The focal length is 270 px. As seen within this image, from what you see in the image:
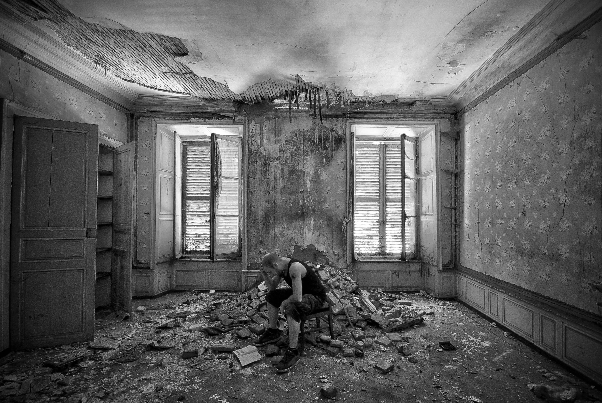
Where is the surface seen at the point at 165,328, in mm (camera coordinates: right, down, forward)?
(-1823, 1716, 3635)

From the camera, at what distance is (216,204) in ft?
17.7

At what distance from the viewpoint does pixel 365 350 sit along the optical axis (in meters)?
3.04

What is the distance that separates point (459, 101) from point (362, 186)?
226 cm

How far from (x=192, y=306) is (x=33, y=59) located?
3.89m

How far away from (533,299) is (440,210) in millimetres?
2012

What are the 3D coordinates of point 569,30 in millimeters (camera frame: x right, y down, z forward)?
(2653, -1688, 2660)

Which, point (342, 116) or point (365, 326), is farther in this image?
point (342, 116)

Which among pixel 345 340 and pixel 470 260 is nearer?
pixel 345 340

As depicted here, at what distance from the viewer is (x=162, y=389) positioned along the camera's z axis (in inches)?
93.4

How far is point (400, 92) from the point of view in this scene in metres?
4.55

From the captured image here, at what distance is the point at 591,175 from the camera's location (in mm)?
2457

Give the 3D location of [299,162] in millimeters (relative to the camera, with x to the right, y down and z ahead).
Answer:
(-32, -715, 4996)

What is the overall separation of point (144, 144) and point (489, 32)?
5390 millimetres

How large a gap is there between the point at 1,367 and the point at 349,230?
462cm

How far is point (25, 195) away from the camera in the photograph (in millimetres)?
3027

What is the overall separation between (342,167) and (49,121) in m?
4.14

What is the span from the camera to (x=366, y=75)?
12.9 feet

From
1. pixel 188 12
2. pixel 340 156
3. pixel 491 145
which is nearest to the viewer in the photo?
pixel 188 12

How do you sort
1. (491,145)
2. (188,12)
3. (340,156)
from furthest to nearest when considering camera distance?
(340,156), (491,145), (188,12)

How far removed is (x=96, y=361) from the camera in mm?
2824

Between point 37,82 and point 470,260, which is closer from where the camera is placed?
point 37,82

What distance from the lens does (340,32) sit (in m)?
2.94
